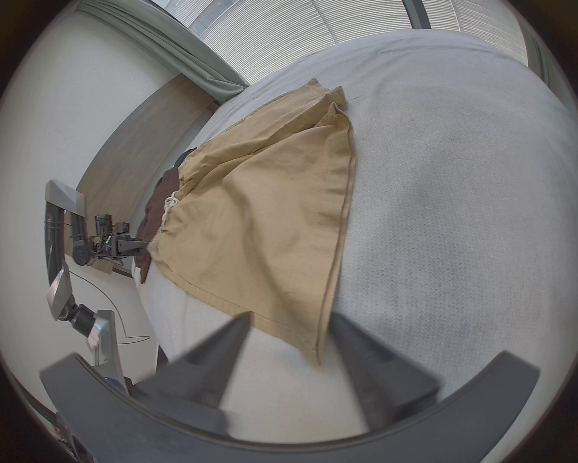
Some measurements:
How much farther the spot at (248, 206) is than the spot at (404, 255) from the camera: 76 mm.
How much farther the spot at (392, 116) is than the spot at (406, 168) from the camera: 25 mm.
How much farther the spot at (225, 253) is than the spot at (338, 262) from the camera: 73 mm.
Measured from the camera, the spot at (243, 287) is 148 mm away.
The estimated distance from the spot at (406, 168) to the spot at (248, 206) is 151 mm.
